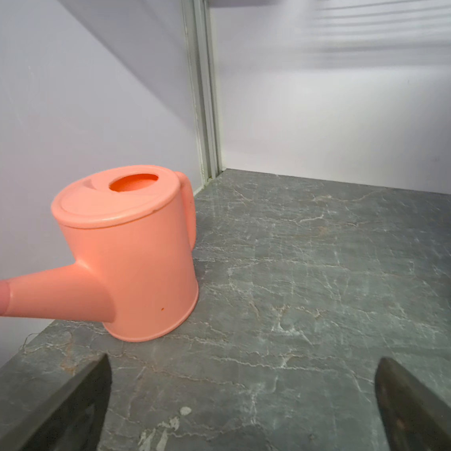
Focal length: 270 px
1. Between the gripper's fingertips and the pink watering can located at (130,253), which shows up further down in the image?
The gripper's fingertips are further down in the image.
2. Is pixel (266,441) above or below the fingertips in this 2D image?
In the 2D image, pixel (266,441) is below the fingertips.
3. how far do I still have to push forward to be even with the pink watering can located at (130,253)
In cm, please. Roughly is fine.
10 centimeters more.
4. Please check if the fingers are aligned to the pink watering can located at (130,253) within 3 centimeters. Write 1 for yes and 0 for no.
0
